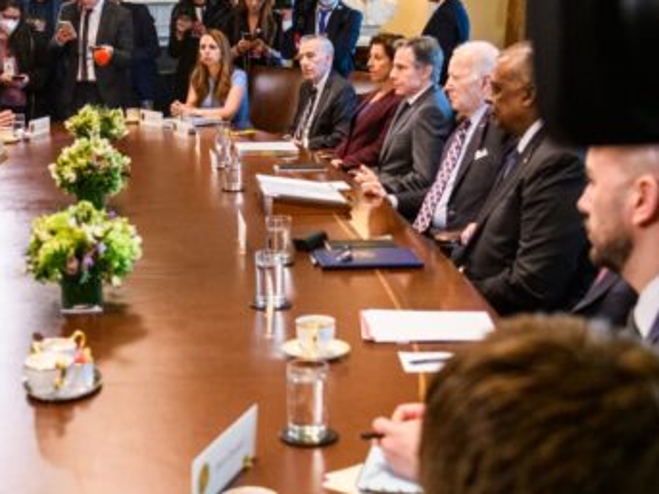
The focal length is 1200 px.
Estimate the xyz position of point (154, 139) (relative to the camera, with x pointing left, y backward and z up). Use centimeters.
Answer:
(84, -572, 52)

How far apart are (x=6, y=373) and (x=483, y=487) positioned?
128 centimetres

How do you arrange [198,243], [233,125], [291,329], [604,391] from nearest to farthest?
[604,391] < [291,329] < [198,243] < [233,125]

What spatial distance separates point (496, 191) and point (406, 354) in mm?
1560

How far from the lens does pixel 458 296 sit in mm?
2644

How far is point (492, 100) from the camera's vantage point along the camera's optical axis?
3.56 meters

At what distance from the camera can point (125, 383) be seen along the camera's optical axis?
2.02 meters

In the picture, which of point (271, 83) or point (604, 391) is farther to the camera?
point (271, 83)

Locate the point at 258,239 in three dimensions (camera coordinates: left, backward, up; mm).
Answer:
(191, -3213, 21)

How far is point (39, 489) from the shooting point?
1.59 meters

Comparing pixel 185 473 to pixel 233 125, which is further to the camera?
pixel 233 125

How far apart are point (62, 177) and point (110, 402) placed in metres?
1.69

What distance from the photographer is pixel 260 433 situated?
180cm

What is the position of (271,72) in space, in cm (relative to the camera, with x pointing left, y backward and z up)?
(35, -734, 107)

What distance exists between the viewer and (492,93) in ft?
11.5

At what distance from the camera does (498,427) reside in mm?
986

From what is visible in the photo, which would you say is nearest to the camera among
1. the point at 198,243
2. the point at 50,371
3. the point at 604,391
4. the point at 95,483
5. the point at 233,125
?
the point at 604,391

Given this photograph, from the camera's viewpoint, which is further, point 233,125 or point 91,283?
point 233,125

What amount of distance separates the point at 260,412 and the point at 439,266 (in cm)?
114

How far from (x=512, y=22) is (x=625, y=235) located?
795 centimetres

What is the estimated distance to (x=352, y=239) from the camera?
3241 mm

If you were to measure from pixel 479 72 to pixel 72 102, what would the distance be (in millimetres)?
4061

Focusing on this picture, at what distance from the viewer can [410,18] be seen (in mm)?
10894
